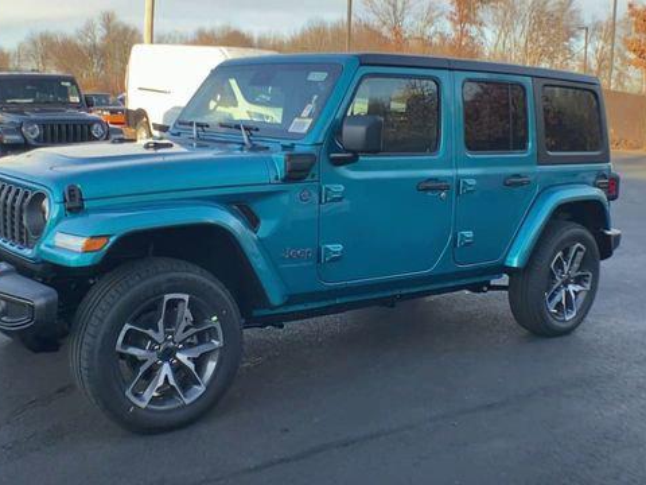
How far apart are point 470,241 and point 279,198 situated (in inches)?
61.0

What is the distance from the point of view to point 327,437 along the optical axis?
13.7ft

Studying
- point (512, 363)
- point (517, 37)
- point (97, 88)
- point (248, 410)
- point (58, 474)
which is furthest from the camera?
point (97, 88)

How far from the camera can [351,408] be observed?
15.0 feet

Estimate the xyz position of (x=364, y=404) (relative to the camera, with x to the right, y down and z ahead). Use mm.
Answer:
(230, 913, 4634)

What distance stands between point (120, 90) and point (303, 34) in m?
20.9

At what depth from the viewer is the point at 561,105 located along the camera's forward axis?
19.9 ft

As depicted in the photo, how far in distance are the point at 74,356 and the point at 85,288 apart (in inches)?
21.5

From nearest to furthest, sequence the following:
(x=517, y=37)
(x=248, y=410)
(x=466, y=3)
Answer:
(x=248, y=410) → (x=466, y=3) → (x=517, y=37)

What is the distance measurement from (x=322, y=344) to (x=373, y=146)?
1.81m

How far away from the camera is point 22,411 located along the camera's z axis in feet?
14.2

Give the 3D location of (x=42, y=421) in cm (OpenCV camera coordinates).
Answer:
(-147, 93, 422)

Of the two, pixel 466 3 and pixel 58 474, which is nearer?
pixel 58 474

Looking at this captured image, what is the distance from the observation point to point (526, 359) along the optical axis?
18.4 ft

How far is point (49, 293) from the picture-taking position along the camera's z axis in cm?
383

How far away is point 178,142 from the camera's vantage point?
5094 mm

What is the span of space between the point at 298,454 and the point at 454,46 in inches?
1184

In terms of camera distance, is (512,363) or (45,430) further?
(512,363)

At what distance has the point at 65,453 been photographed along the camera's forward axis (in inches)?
152

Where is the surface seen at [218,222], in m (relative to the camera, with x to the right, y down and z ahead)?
(-0.52, -0.10, 4.09)

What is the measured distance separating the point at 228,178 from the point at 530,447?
6.71 feet

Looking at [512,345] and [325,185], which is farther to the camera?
[512,345]

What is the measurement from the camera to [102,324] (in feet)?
12.7
